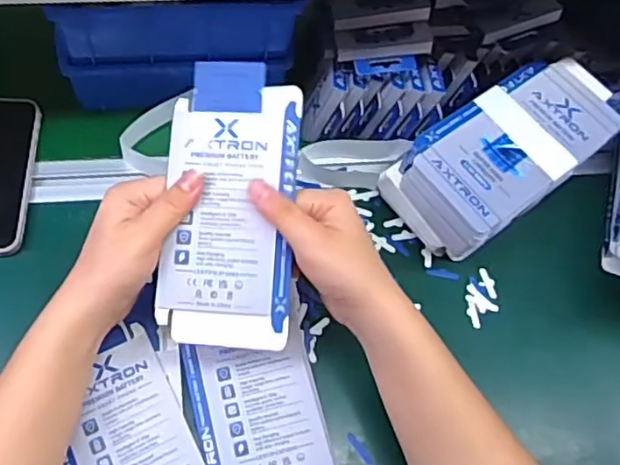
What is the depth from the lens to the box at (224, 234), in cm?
41.6
